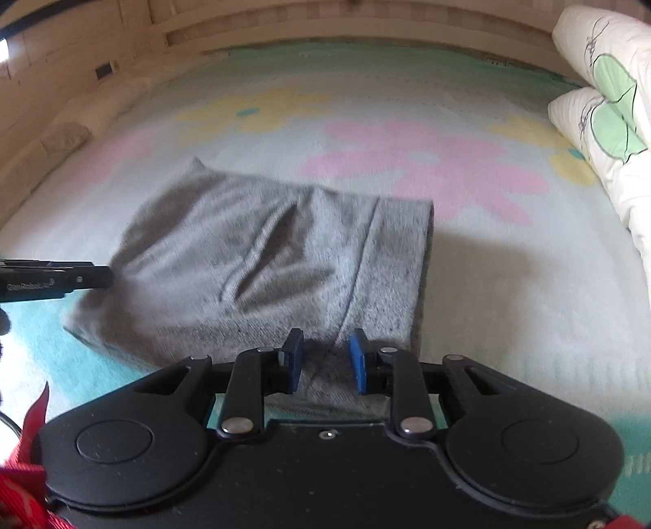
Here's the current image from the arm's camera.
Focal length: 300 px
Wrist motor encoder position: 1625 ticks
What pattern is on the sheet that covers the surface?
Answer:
It has large pink and yellow flowers on a pale background with teal areas.
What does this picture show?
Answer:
A black robotic gripper is positioned in front of a folded grey cloth item on a floral bed-like surface.
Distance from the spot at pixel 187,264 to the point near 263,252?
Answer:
2.2 inches
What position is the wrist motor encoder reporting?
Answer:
1625 ticks
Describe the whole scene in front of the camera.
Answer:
A folded piece of grey fabric lies on a pale, flower-patterned sheet, with a black gripper with blue-tipped fingers in front of it. Another black tool reaches in from the left, and a white cushion-like item with a green leaf design is at the upper right. A light wooden frame runs along the back.
